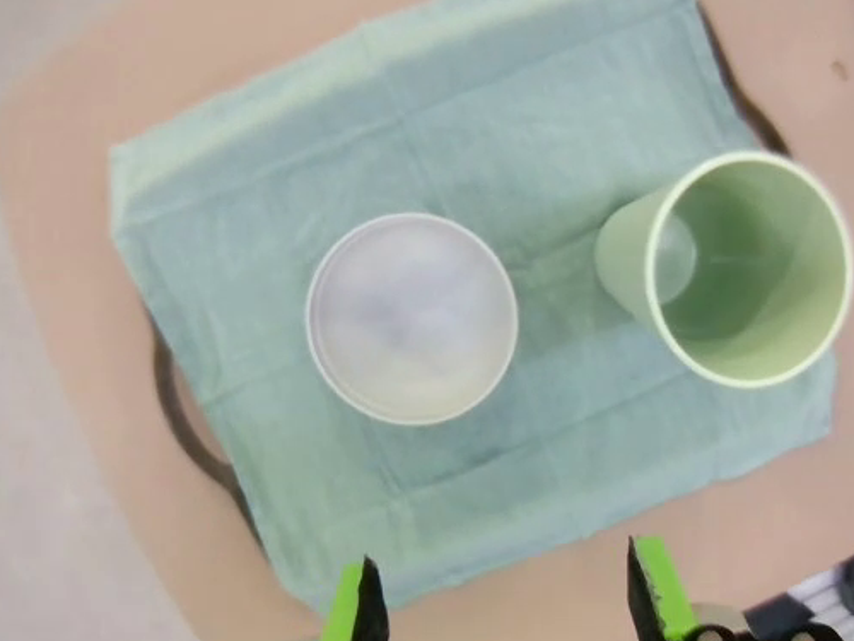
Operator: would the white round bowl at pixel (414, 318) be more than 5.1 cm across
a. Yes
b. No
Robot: a.
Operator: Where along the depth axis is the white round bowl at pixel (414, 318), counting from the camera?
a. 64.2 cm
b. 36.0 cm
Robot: b.
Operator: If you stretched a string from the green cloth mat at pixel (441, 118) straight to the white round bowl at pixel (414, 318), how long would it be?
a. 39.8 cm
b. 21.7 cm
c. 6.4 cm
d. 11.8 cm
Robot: d.
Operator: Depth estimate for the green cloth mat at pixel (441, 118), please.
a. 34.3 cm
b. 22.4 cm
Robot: a.
